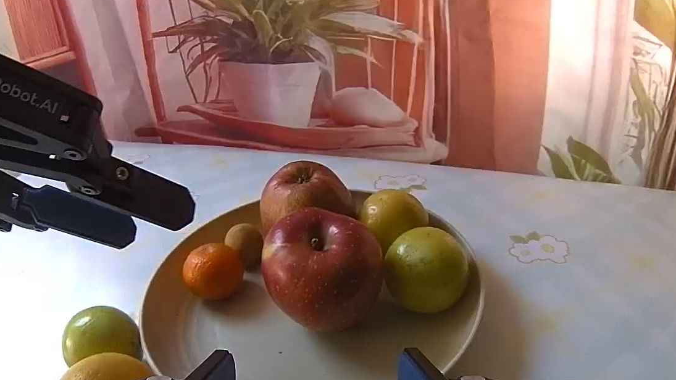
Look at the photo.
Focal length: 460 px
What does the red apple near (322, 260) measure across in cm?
6.1
